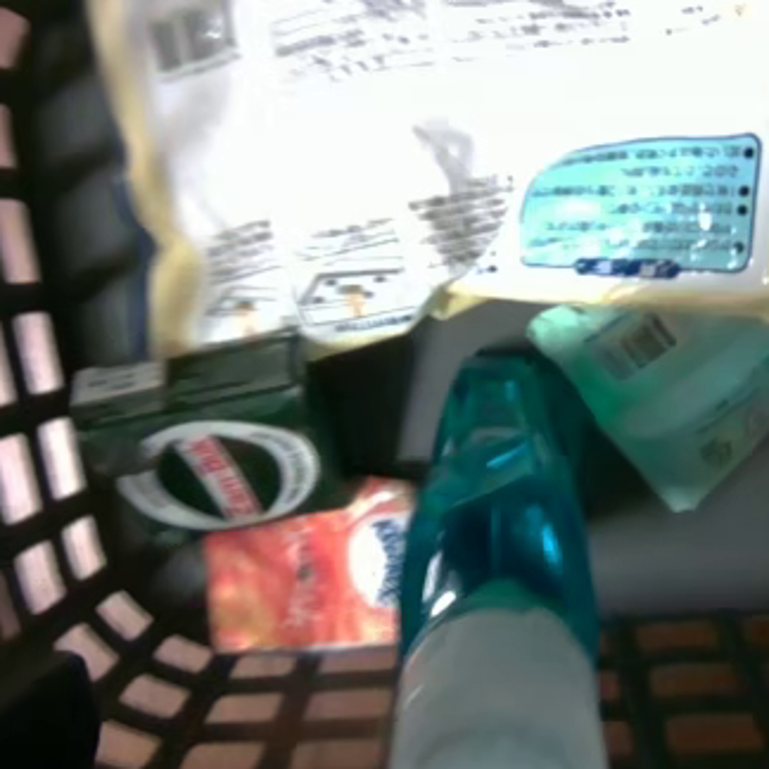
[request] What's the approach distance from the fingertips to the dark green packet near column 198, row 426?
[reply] Estimated 11.4 cm.
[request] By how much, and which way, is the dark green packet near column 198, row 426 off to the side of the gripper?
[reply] 6.8 cm to the left.
